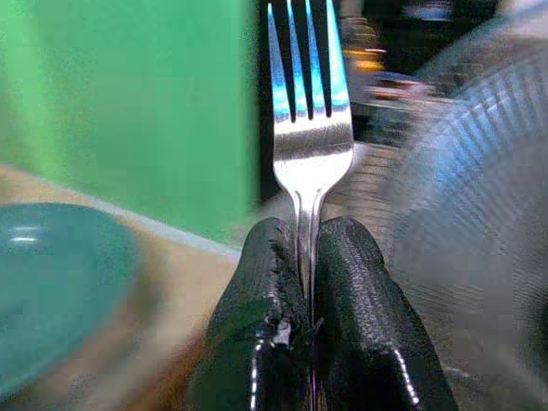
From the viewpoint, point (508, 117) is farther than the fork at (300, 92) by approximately 0.114 metres.
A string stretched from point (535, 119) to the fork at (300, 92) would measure 0.189 metres.
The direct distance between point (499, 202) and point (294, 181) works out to 0.205 metres.
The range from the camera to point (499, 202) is 0.244 metres.
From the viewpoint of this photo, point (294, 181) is 0.096 metres away.
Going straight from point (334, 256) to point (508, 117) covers 0.213 metres.
